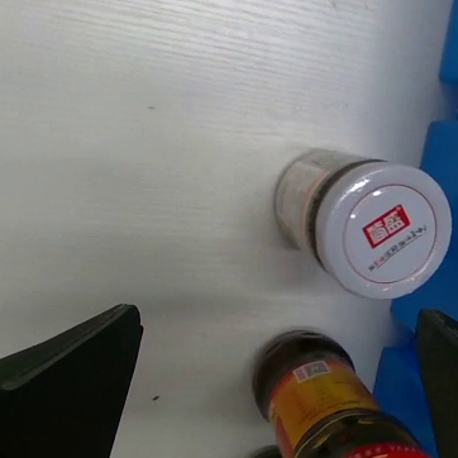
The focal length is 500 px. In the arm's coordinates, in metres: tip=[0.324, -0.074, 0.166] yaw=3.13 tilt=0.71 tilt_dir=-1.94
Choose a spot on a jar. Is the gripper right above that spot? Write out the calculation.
Jar: at (371, 219)
Going straight down, the gripper lands at: (212, 234)
Gap right in the picture: about 0.056 m
Gap up in the picture: about 0.020 m
Picture right, in the arm's axes = (cos(yaw), sin(yaw)) = (cos(3.13), sin(3.13)) = (-1.000, 0.012)
Picture up, in the arm's axes = (-sin(yaw), cos(yaw)) = (-0.012, -1.000)
Move = gap right * picture right + gap up * picture up = 0.056 * (-1.000, 0.012) + 0.020 * (-0.012, -1.000) = (-0.056, -0.019) m
Goal = tip + move = (0.324, -0.074) + (-0.056, -0.019) = (0.268, -0.093) m
Length of the move = sqrt((-0.056)^2 + (-0.019)^2) = 0.059 m
Lined up (within 0.02 m)? 0.059 >= 0.02, so no
